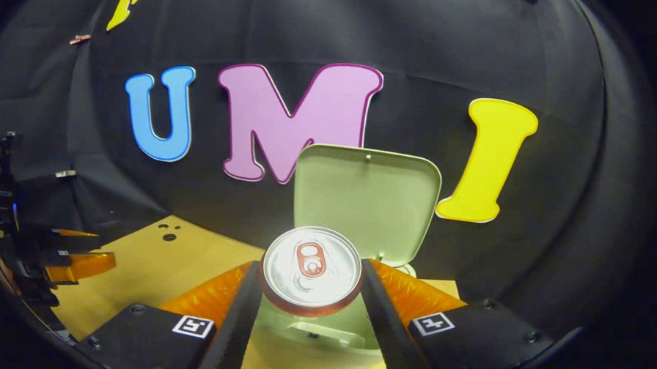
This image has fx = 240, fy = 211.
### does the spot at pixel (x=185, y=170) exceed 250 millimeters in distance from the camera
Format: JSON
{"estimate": true}

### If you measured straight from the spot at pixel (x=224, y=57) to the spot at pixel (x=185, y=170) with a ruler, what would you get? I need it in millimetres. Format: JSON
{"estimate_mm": 395}

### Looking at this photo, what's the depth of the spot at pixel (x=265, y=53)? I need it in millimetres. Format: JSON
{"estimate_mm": 390}

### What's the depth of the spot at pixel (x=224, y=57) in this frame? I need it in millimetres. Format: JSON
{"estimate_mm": 408}

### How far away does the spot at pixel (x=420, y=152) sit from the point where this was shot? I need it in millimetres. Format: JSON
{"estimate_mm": 417}

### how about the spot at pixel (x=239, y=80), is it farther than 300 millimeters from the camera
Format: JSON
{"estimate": true}

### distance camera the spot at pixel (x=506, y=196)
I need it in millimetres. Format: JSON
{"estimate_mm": 401}

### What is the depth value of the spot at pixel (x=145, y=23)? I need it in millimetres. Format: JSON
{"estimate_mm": 346}

